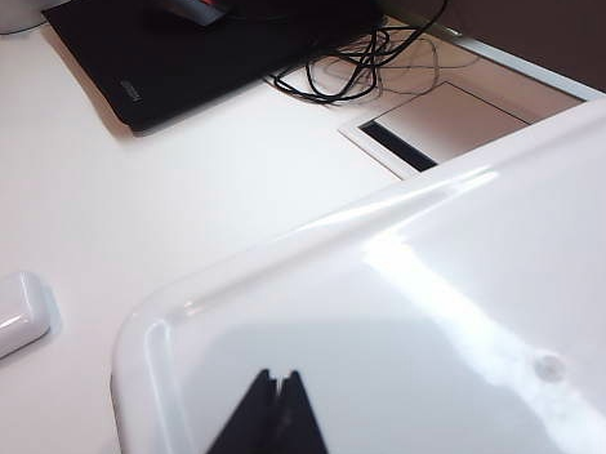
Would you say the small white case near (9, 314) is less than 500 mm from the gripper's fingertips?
yes
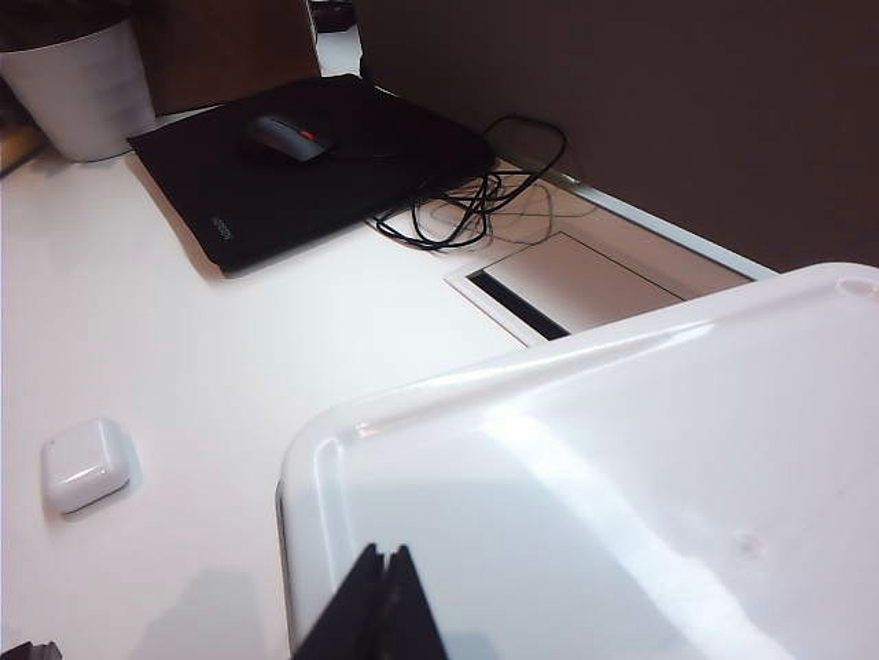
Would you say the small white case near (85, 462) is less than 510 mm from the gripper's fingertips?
yes
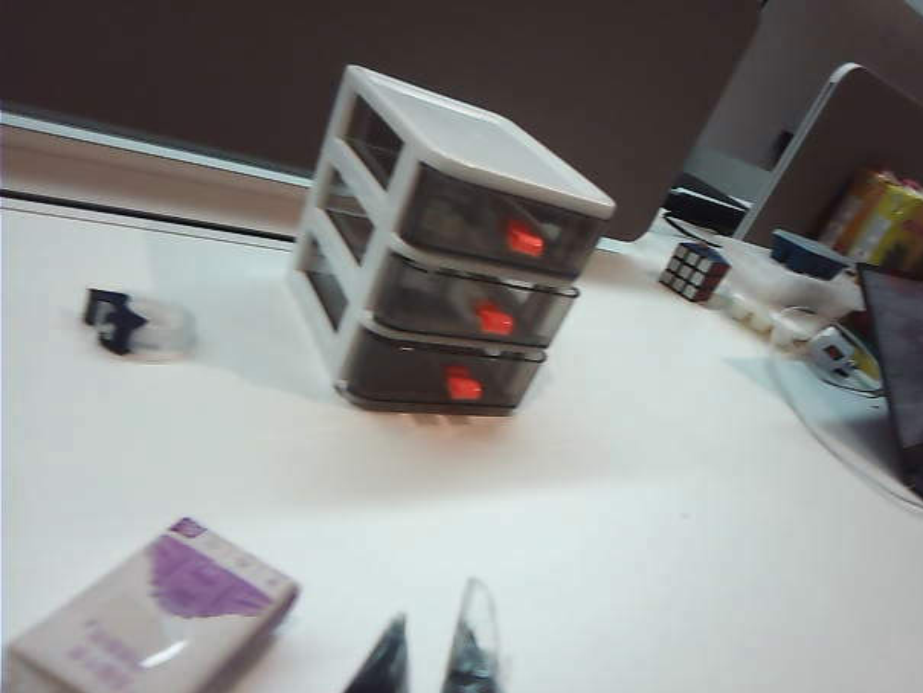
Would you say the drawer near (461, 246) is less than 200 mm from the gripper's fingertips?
no
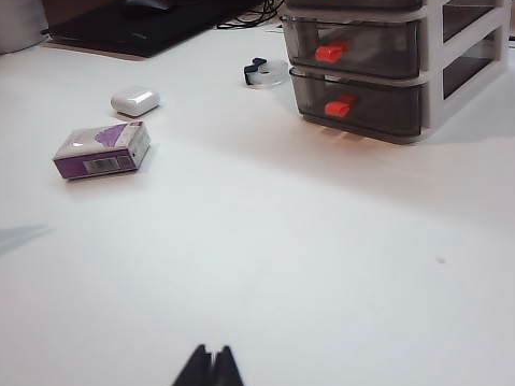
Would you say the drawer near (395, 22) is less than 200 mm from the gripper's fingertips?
no
